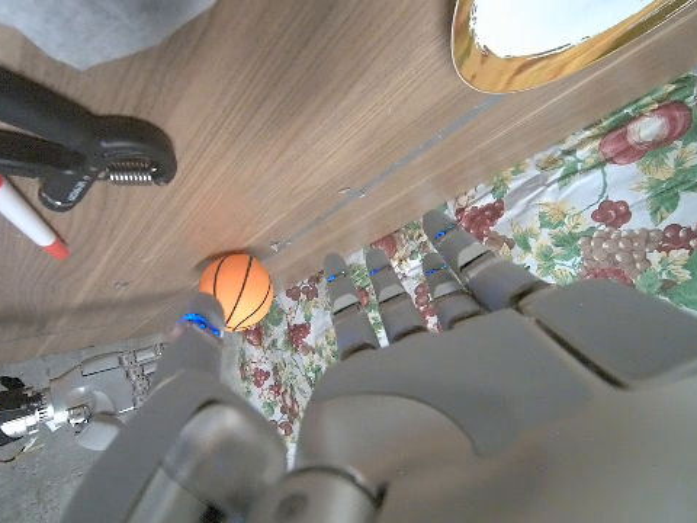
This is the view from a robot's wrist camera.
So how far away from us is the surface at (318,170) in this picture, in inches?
Depth: 14.2 in.
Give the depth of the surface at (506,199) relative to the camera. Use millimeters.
I'd say 575 mm.
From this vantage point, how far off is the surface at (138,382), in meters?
0.522 m, roughly.
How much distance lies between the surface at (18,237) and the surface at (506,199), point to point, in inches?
I'd say 25.8 in.
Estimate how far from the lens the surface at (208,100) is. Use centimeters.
I'd estimate 22.5 cm.
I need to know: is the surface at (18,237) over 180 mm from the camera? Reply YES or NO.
YES
